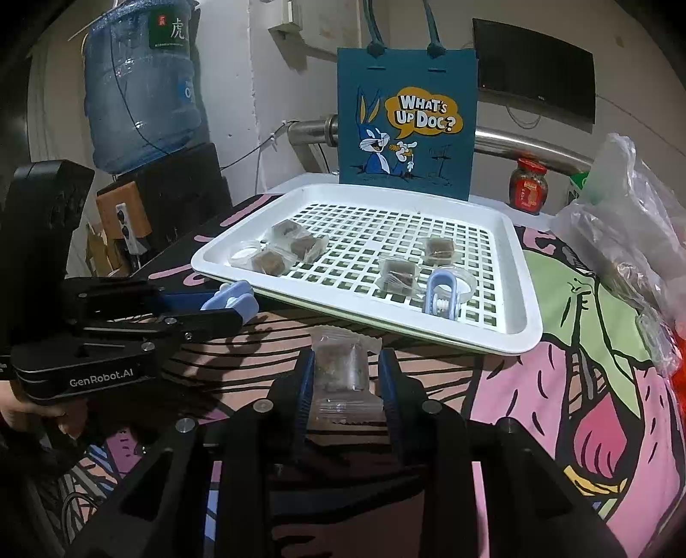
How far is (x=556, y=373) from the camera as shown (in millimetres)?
148

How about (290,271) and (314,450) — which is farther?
(290,271)

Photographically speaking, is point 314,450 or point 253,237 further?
point 253,237

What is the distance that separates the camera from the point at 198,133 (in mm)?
455

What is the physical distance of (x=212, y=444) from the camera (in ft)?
0.203

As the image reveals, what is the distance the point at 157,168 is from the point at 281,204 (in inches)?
10.61

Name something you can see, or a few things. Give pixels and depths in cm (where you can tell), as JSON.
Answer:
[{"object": "water bottle", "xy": [142, 86]}, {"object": "wrapped brown candy", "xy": [341, 369], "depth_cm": 11.7}, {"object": "red-lidded jar", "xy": [528, 185], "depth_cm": 38.1}]

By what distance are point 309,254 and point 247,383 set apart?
13.3cm

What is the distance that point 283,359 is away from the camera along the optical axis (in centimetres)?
18.3

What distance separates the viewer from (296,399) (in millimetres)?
81

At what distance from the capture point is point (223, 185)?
536 mm

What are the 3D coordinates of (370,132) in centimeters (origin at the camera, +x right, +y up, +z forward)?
(4.8, 29.0, 43.2)

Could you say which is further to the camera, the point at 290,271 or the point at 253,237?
the point at 253,237

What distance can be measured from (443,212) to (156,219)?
48.2 cm

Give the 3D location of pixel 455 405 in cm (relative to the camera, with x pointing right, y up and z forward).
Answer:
(7.0, -7.5, 14.5)

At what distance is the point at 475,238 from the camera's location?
0.296m

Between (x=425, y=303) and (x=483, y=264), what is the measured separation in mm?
116

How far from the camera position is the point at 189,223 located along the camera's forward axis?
46.2 cm
